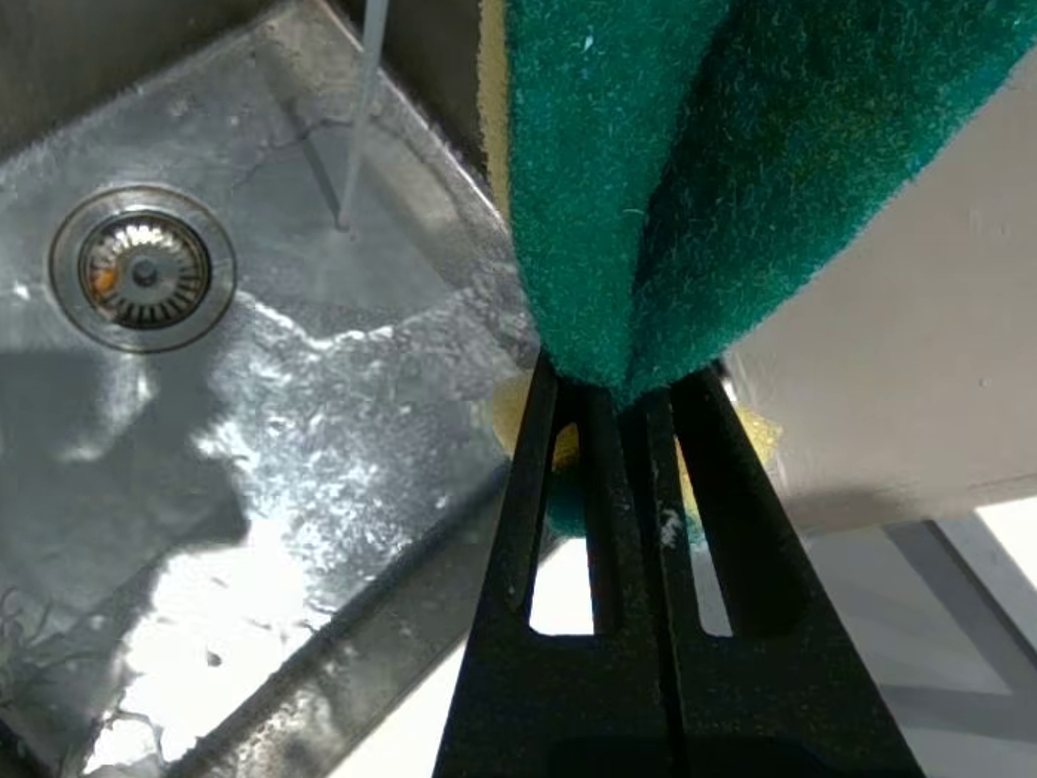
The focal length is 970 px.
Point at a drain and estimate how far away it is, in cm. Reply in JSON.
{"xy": [141, 248], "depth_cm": 63.8}
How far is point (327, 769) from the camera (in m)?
0.39
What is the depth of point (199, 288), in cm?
64.5
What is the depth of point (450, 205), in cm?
71.7
